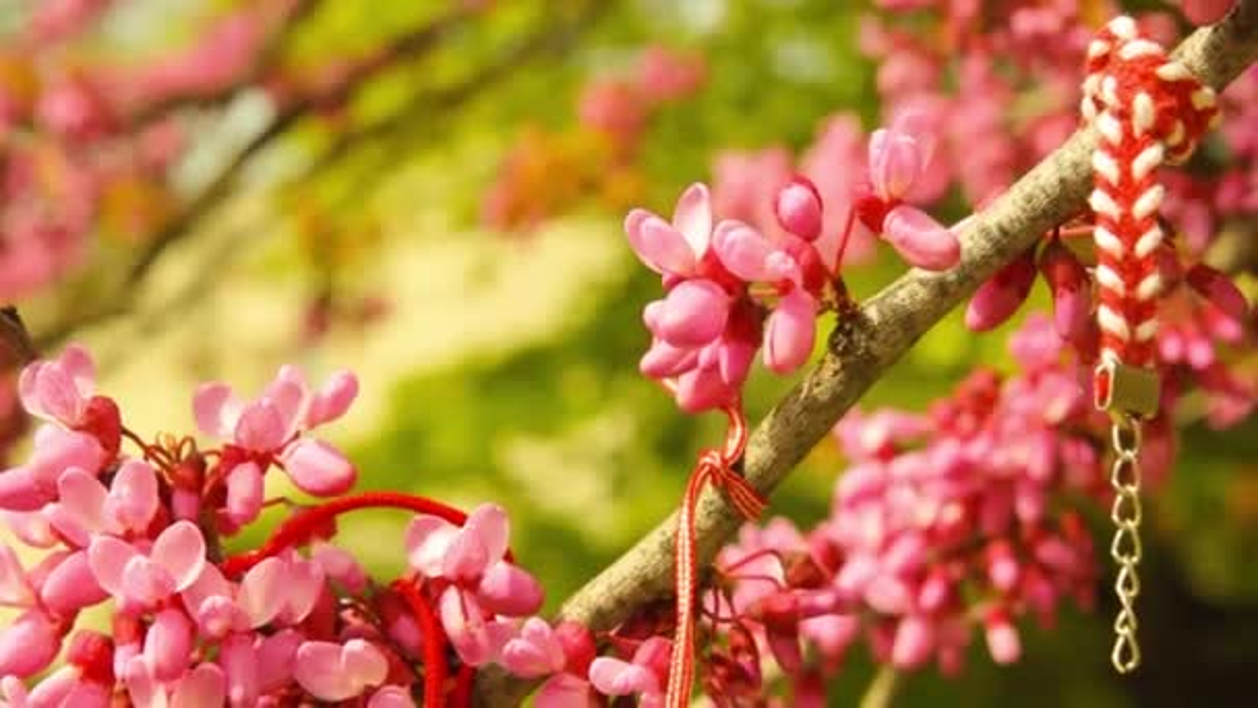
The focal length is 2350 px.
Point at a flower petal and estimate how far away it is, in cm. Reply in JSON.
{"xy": [791, 332], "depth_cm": 25.4}
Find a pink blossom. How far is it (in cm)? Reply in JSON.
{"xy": [280, 433], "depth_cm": 27.1}
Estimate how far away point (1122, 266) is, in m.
0.26
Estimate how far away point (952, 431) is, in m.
0.35
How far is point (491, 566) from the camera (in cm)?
26.7
